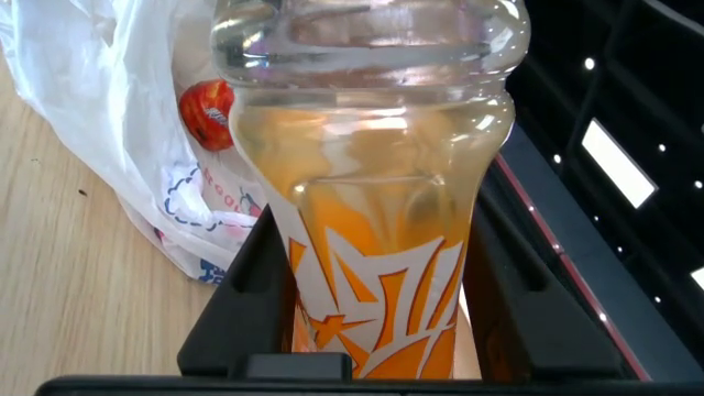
How far does the orange label located at (x=380, y=297) lie from the point of view of this shot? ~8.2cm
Please compare the surface at (x=138, y=56) and the surface at (x=340, y=136) and say which is nearer to the camera. the surface at (x=340, y=136)
Would you say the surface at (x=125, y=242) is behind the surface at (x=194, y=99), depth-wise, from the camera's view? no
